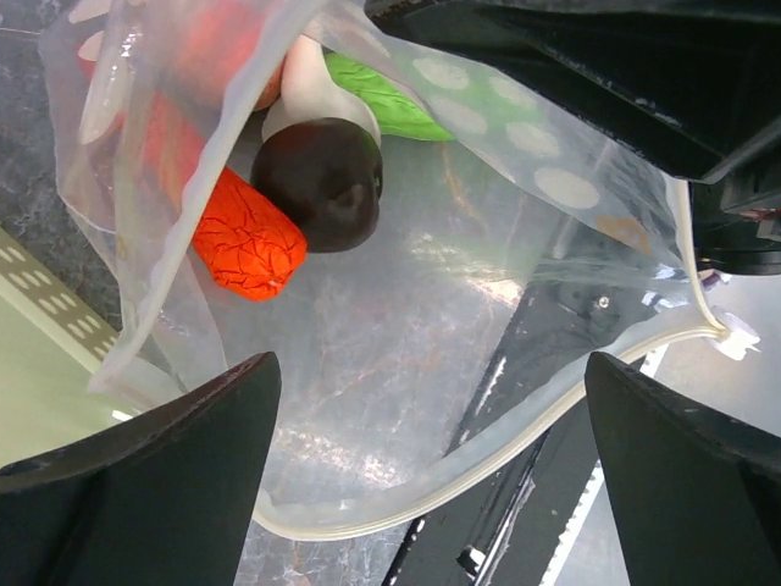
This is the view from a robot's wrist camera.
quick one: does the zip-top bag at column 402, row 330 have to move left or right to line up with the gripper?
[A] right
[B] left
[A] right
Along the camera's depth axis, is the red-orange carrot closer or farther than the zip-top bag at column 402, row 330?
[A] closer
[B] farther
[A] closer
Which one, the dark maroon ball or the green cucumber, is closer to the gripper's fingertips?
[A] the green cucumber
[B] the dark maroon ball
[B] the dark maroon ball
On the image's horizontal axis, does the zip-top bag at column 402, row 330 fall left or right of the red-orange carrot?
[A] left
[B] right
[B] right
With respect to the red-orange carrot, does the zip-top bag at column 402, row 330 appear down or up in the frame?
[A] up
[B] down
[B] down
